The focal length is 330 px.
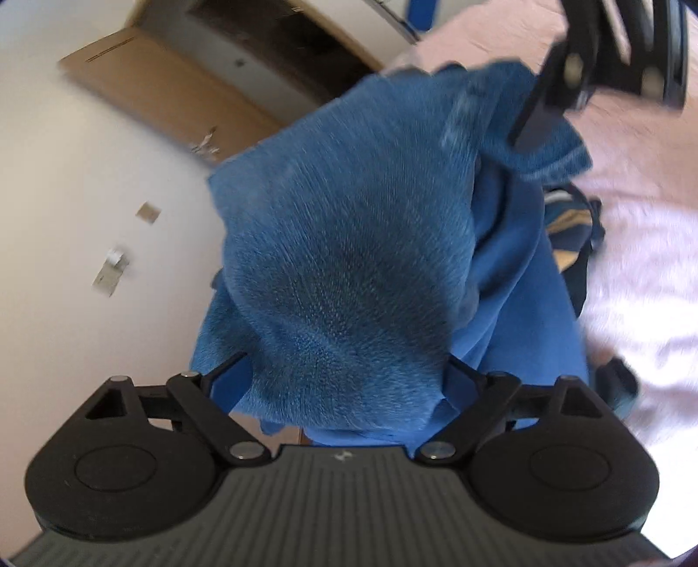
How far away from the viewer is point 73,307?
0.757 meters

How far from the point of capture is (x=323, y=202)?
12.0 cm

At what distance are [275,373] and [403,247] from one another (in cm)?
7.1

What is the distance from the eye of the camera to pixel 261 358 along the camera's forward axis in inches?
5.15

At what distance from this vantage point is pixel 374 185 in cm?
11.8

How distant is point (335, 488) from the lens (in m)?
0.052

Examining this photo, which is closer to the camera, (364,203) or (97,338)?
(364,203)

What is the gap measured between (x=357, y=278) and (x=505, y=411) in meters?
0.067

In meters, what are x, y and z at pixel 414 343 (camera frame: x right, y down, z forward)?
(0.024, 0.020, 0.116)

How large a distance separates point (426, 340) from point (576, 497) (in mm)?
80

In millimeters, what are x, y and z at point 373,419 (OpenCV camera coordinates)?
(9, 51, 118)

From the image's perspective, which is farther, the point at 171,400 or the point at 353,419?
the point at 353,419

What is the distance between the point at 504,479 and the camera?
1.97 inches

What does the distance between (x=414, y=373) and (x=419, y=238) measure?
0.050 m

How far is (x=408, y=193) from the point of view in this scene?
0.117 m

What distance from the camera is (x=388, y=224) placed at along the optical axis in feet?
0.381

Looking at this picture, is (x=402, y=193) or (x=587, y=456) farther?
(x=402, y=193)

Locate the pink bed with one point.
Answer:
[646,244]
